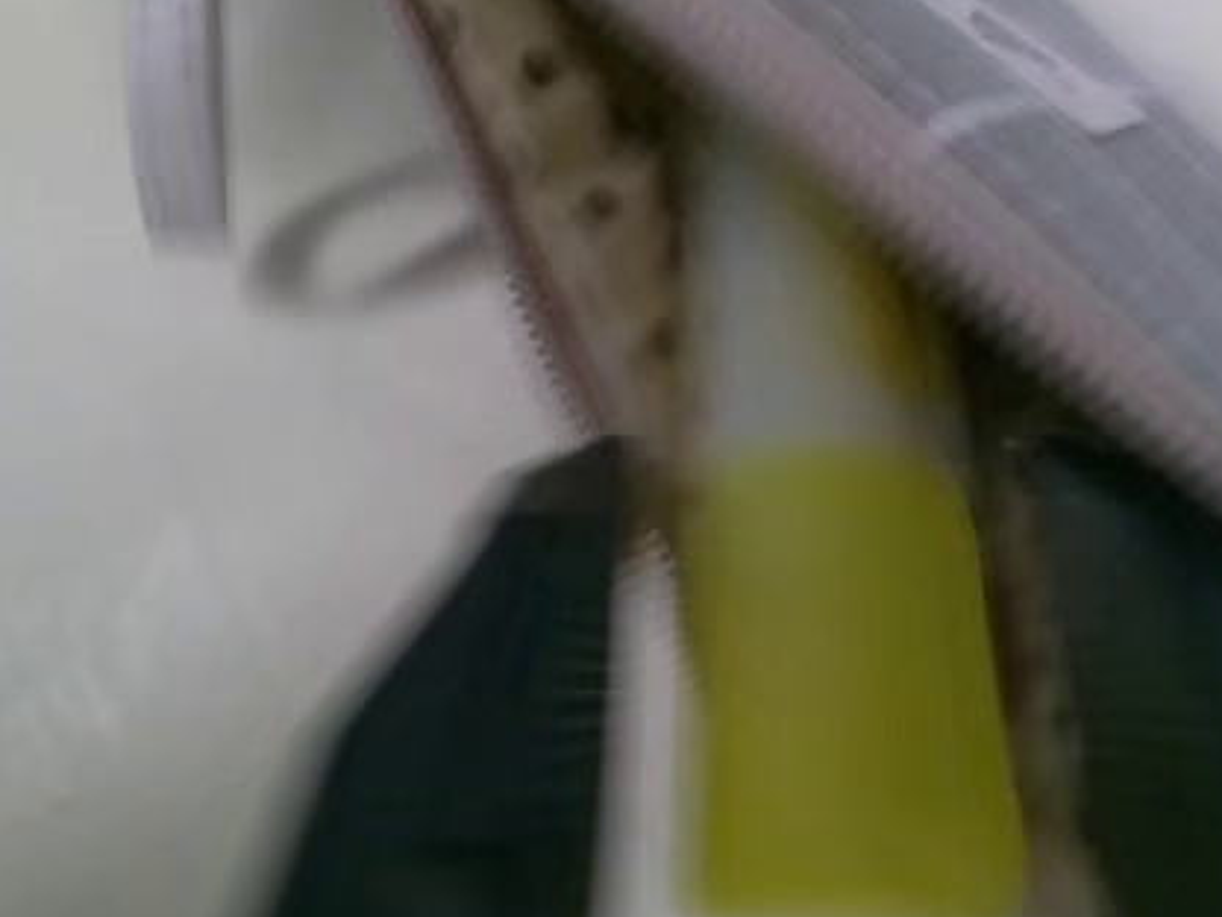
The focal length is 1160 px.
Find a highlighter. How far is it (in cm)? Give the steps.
Pixel: (829, 689)
Edge pixels: (677, 544), (976, 529)
Span in pixels = √((976 - 677)² + (544 - 529)²) = 299 px
Actual span ≈ 2.4 cm
Depth = focal length · actual span / span in pixels = 1160 · 2.4 / 299 = 9.3 cm
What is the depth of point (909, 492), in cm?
9.2
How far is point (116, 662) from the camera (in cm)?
14.2
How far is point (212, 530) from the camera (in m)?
0.148
